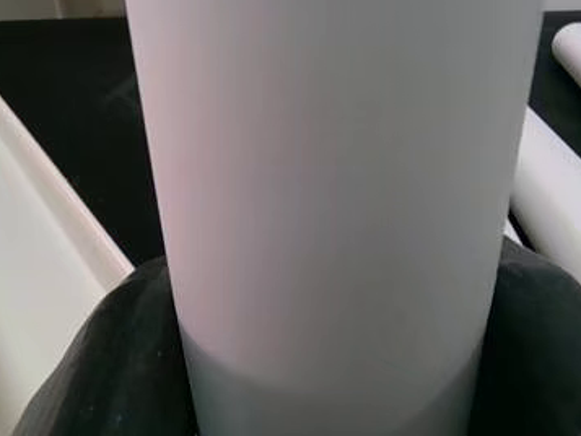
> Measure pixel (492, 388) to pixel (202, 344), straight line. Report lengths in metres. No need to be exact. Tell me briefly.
Between pixel (492, 388) and pixel (202, 344), the distance is 0.03 m.
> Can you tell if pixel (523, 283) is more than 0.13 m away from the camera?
no
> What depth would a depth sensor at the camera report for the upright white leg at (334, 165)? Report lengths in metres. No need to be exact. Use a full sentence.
In this image, the depth of the upright white leg at (334, 165) is roughly 0.06 m.
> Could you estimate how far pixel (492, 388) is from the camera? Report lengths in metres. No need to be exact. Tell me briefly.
Pixel (492, 388) is at a depth of 0.07 m.
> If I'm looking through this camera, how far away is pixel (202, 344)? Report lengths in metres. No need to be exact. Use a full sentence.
The distance from the camera to pixel (202, 344) comes out to 0.07 m.
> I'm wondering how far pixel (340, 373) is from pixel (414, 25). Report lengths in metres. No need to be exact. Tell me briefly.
Going straight from pixel (414, 25) to pixel (340, 373) covers 0.03 m.
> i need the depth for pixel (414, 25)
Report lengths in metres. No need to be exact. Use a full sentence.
The distance from the camera to pixel (414, 25) comes out to 0.05 m.
